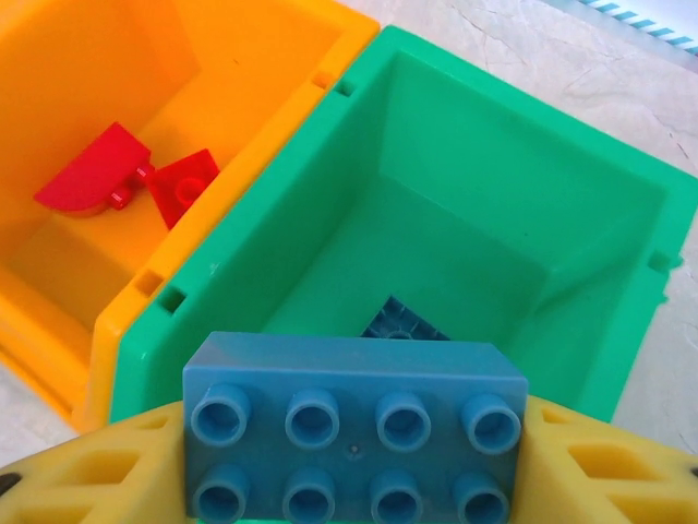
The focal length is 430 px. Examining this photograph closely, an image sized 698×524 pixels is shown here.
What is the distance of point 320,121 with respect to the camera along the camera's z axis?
0.141 m

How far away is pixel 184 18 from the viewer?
20.5 centimetres

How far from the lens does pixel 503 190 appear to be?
17.3 cm

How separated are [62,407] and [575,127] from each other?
202 mm

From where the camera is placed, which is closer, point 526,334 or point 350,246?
point 526,334

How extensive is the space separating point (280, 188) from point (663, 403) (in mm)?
188

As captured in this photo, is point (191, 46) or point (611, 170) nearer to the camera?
point (611, 170)

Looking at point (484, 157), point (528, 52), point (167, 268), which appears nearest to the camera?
point (167, 268)

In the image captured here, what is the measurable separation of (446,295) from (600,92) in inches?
6.23

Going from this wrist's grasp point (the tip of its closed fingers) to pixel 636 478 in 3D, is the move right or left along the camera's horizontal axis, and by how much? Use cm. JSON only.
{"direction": "right", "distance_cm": 4.2}

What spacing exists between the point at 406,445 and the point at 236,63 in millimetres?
206

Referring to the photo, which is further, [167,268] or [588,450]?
[167,268]

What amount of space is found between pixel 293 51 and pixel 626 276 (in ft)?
0.497

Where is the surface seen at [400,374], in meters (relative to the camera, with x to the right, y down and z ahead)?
(0.009, 0.018, 0.071)

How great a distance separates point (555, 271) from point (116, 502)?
18.2 cm

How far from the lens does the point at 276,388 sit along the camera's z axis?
71mm

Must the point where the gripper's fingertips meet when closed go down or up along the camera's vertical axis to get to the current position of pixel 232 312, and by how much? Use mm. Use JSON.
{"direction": "up", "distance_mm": 18}

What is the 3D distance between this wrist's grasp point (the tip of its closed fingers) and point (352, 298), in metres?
0.107

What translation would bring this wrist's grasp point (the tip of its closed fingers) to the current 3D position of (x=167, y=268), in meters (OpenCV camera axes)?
(-0.052, -0.034, 0.030)

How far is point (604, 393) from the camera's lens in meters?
0.113

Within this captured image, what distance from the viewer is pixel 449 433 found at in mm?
73

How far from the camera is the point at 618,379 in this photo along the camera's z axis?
114mm

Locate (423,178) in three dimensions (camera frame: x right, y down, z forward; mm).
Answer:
(37, -39, 196)

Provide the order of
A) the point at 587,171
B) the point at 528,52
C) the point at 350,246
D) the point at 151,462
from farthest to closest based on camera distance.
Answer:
the point at 528,52 → the point at 350,246 → the point at 587,171 → the point at 151,462

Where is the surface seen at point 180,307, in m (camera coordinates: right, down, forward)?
(-0.045, 0.012, 0.118)

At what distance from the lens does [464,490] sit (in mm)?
71

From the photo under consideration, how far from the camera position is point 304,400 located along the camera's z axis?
0.224ft
